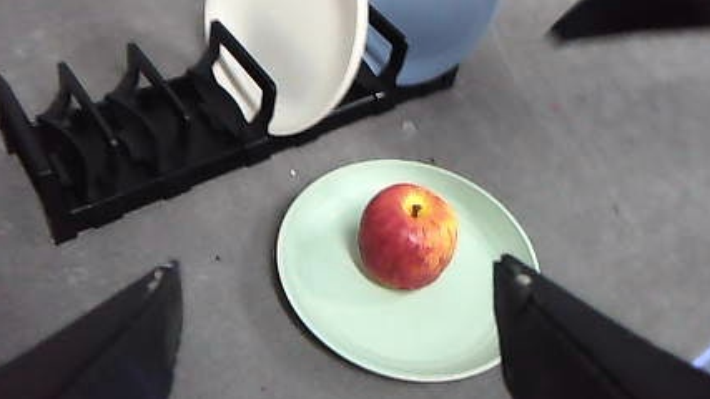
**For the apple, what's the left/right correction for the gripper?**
Right 4.8 centimeters

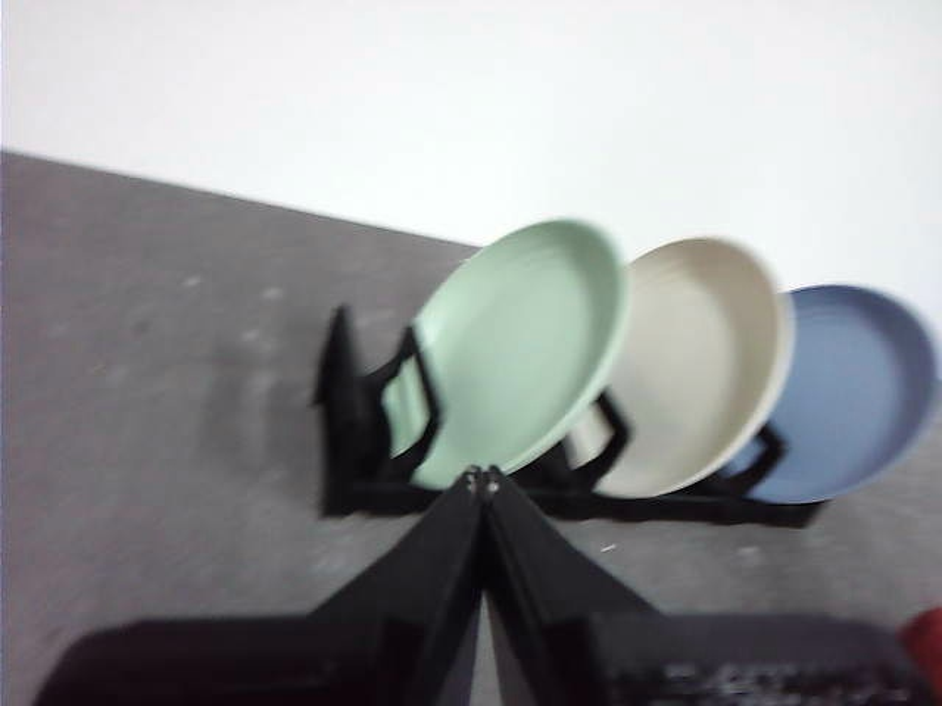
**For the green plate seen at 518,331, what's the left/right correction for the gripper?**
Right 2.5 centimeters

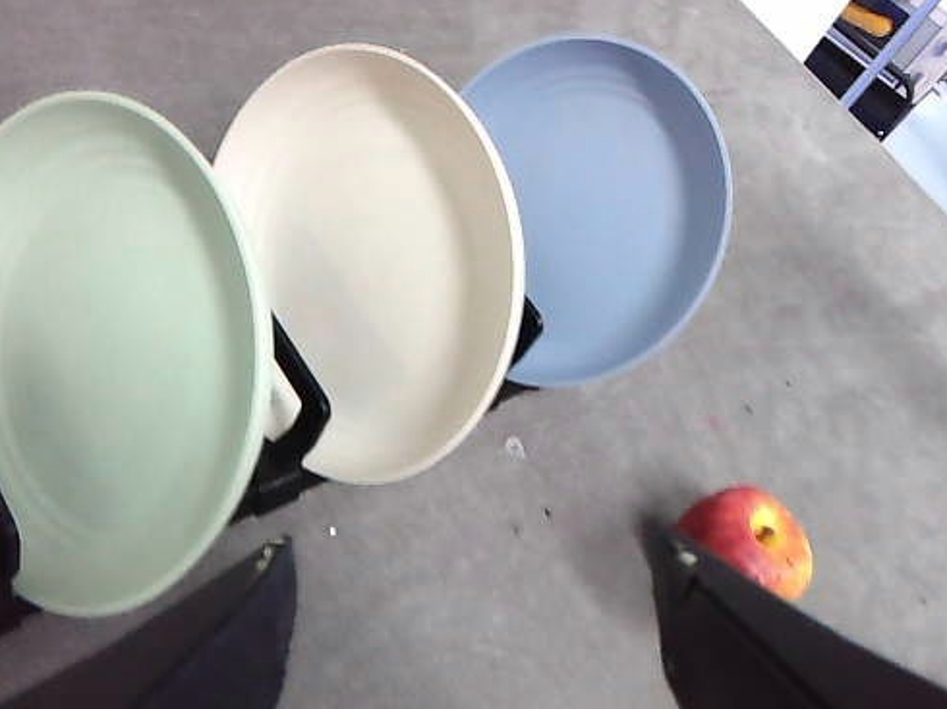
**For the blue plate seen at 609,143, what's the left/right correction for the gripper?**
Right 7.7 centimeters

